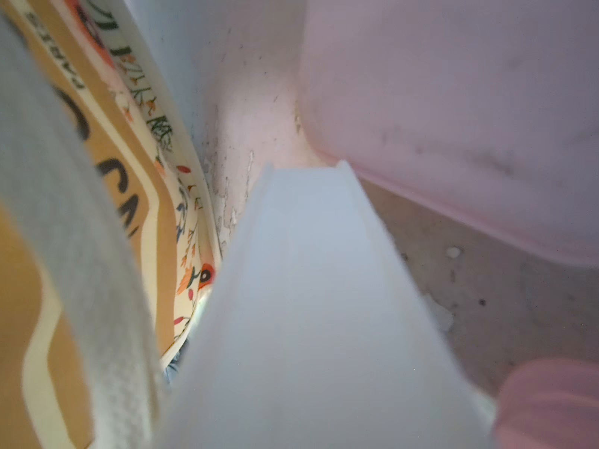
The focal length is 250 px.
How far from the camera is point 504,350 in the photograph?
7.7 cm

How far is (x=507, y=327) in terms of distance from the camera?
0.247 feet

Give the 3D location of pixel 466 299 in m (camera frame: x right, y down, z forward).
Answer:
(0.056, 0.023, 0.083)

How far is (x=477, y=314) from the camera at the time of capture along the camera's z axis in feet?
0.266

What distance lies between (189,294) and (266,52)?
6.60 inches

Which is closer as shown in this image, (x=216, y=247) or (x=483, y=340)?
(x=483, y=340)

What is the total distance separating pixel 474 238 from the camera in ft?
0.253

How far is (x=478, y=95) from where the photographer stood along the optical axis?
67 millimetres

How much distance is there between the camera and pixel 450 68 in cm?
7.0

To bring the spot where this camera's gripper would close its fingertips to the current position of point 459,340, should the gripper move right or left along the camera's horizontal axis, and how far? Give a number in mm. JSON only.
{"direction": "right", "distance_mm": 55}

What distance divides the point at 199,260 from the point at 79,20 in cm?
14.7

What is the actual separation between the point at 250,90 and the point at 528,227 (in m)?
0.135

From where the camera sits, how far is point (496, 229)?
7.2cm

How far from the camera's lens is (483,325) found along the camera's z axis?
80 mm

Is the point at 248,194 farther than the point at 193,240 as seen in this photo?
No

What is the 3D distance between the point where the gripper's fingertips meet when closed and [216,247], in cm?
15.0

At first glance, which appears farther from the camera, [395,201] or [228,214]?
[228,214]

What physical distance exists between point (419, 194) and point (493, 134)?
0.025m

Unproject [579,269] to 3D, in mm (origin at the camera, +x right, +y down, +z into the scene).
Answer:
(68, 10, 61)

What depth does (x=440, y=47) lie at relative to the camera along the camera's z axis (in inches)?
2.81

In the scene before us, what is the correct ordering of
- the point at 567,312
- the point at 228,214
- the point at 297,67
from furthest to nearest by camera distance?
the point at 228,214, the point at 297,67, the point at 567,312

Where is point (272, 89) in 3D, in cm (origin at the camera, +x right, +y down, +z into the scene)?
(-1.3, -6.3, 12.9)

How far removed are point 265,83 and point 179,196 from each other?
0.097 metres

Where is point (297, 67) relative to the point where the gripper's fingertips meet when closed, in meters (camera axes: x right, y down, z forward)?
(-0.002, -0.118, 0.020)

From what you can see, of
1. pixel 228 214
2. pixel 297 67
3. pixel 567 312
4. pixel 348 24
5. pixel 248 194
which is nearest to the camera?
pixel 567 312

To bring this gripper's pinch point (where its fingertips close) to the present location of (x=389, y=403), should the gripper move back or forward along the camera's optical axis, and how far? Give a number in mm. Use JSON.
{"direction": "back", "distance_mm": 49}
